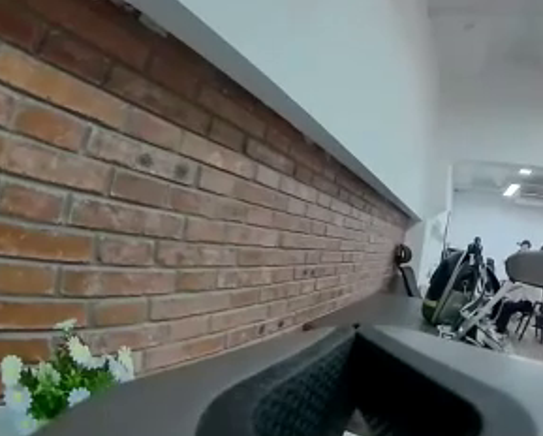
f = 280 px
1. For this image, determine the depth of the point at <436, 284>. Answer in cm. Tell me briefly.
About 125.6 cm.
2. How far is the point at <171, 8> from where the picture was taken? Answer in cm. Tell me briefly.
About 38.1 cm.
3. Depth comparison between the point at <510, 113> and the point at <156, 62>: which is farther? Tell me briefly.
I think the point at <510, 113>.
